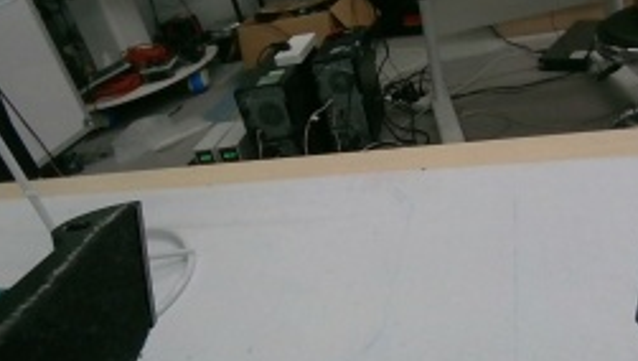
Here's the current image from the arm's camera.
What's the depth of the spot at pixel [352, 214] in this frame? About 42.4 cm.
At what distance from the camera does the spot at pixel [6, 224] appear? Maybe 58.9 cm.
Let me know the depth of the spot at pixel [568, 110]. 162.2 cm, roughly.
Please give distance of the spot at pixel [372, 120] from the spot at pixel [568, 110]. Straight line: 59.0 cm.
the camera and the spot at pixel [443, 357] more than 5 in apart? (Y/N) Y
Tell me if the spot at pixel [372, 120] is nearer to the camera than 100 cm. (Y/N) N
